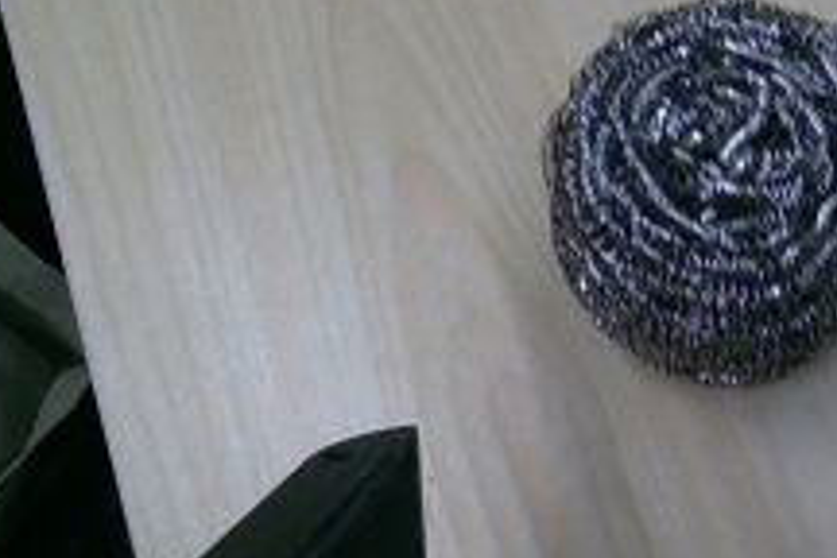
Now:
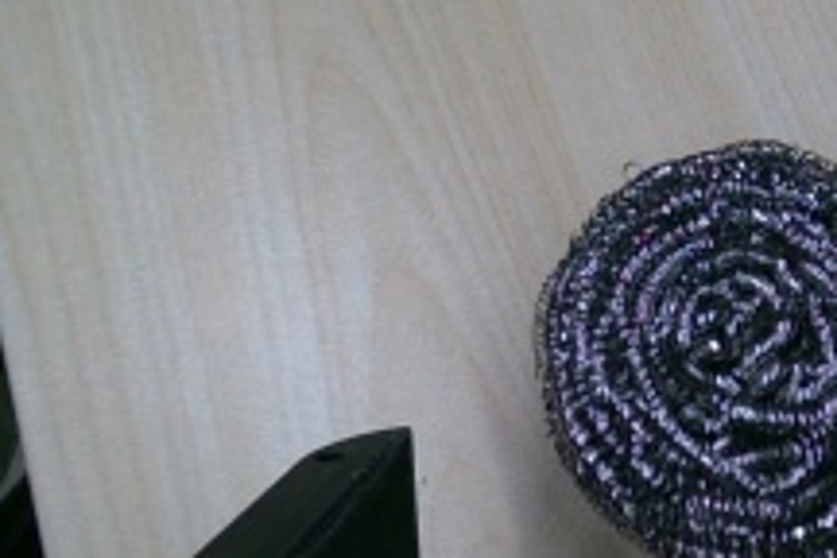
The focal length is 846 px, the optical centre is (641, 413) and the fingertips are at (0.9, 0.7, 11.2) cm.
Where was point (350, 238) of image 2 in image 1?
[370, 133]
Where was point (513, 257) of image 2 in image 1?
[516, 142]
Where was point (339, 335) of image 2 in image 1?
[363, 215]
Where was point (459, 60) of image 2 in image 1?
out of view
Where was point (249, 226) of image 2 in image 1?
[280, 127]
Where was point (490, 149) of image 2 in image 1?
[491, 53]
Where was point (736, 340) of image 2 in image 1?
[716, 136]
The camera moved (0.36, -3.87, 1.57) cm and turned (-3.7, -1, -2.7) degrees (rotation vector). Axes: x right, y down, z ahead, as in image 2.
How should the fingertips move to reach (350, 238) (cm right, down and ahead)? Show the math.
In image 1: (370, 133)
Lens distortion: small
With the camera's turn undone = (370, 133) rotated by (3.7, 1, 2.7) degrees = (395, 60)
Parallax in y = 60 - 238 = -178 px
Pixels from centre = 60 - 413 = -353 px
Depth = (focal length * move down - pixels from centre * move ahead) / parallax = (846 * (-3.87) - (-353) * 1.57) / (-178) = (-3274.02 - (-554.21)) / (-178) = -2719.81 / (-178) = 15.3 cm
Right of the camera = (x - centre x) * depth / focal length = (350 - 641) * 15.3 / 846 = -5.3 cm
Down from the camera = (y - centre y) * depth / focal length = (238 - 413) * 15.3 / 846 = -3.2 cm
From the fingertips = (right, down, depth) - fingertips = (-5.3, -3.2, 15.3) - (0.9, 0.7, 11.2) = (-6.2, -3.9, 4.1) cm
Between the fingers? no
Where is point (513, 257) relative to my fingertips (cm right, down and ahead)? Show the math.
In image 1: (516, 142)
Lens distortion: small
With the camera's turn undone = (516, 142) rotated by (3.7, 1, 2.7) degrees = (543, 76)
Parallax in y = 76 - 257 = -181 px
Pixels from centre = 76 - 413 = -337 px
Depth = (focal length * move down - pixels from centre * move ahead) / parallax = (846 * (-3.87) - (-337) * 1.57) / (-181) = (-3274.02 - (-529.09)) / (-181) = -2744.93 / (-181) = 15.2 cm
Right of the camera = (x - centre x) * depth / focal length = (513 - 641) * 15.2 / 846 = -2.3 cm
Down from the camera = (y - centre y) * depth / focal length = (257 - 413) * 15.2 / 846 = -2.8 cm
From the fingertips = (right, down, depth) - fingertips = (-2.3, -2.8, 15.2) - (0.9, 0.7, 11.2) = (-3.2, -3.5, 4.0) cm
Between the fingers? no
